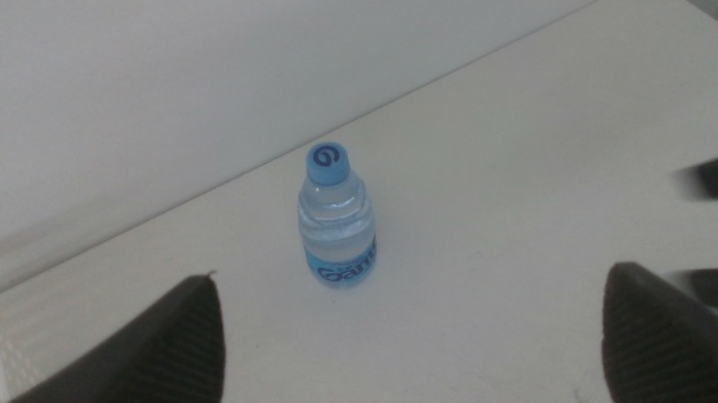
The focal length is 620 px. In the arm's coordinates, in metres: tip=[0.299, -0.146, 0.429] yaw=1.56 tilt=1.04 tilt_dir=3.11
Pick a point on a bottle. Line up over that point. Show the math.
Bottle: pixel (334, 211)
Where the gripper would land: below the picture
Gap right in the picture ≈ -0.040 m
Gap up in the picture ≈ 0.220 m
Picture right, in the arm's axes = (cos(yaw), sin(yaw)) = (cos(1.56), sin(1.56)) = (0.011, 1.000)
Picture up, in the arm's axes = (-sin(yaw), cos(yaw)) = (-1.000, 0.011)
Move = gap right × picture right + gap up × picture up = -0.040 × (0.011, 1.000) + 0.220 × (-1.000, 0.011) = (-0.220, -0.038) m
Target = tip + move = (0.299, -0.146) + (-0.220, -0.038) = (0.079, -0.184) m
Distance to move = √((-0.220)² + (-0.038)²) = 0.223 m
Lined up to begin with (within 0.02 m)? 0.223 ≥ 0.02, so no
